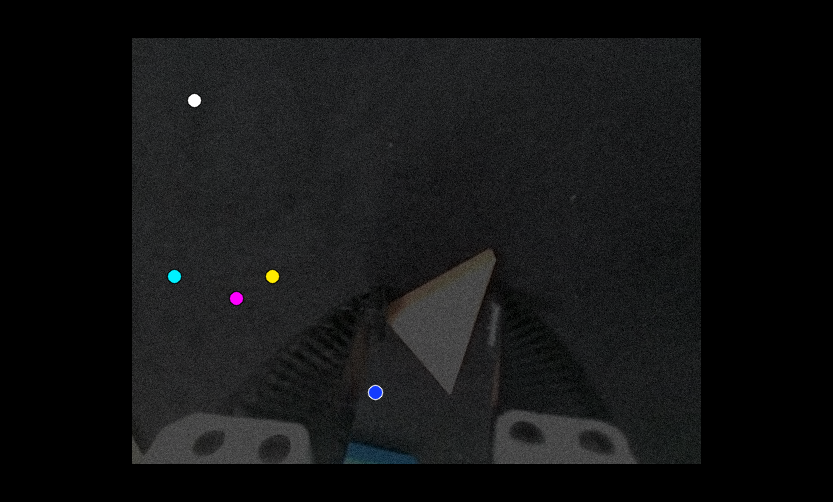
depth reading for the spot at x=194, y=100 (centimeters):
9.3
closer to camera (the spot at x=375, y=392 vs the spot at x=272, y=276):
spot at x=272, y=276
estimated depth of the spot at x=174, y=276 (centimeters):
11.7
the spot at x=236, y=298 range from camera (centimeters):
12.0
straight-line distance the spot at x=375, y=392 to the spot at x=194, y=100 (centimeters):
10.1
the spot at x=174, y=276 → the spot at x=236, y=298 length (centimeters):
1.8
